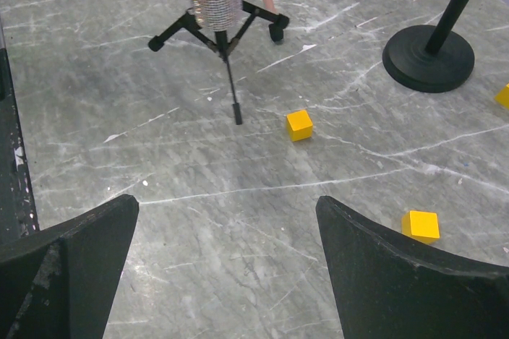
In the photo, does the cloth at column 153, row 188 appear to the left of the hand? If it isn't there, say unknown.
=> unknown
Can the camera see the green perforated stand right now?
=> Nope.
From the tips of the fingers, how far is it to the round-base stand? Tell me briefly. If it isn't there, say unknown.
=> 38.9 cm from the fingertips.
